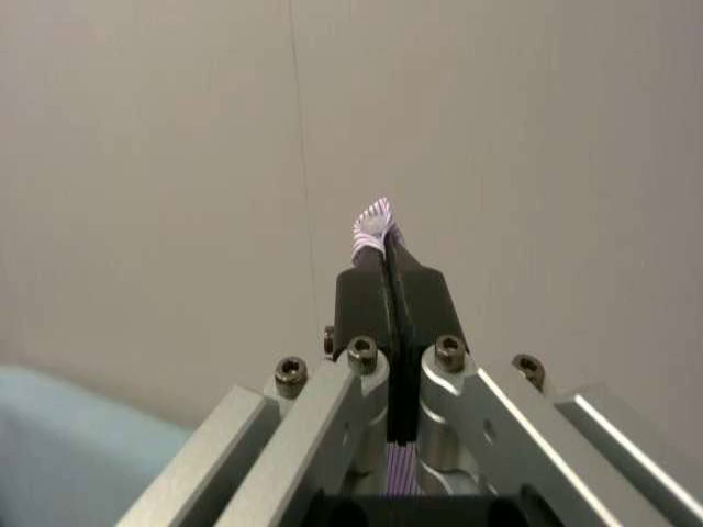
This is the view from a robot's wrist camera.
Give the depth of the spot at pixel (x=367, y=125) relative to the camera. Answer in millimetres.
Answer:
503 mm
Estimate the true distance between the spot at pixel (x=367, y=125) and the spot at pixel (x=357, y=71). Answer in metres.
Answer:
0.056 m
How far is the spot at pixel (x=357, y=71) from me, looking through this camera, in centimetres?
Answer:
49.5 cm
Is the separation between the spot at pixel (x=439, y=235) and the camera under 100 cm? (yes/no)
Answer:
yes
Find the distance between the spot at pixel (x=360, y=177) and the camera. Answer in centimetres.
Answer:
52.1 cm
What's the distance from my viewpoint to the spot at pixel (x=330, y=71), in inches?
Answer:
20.2 in
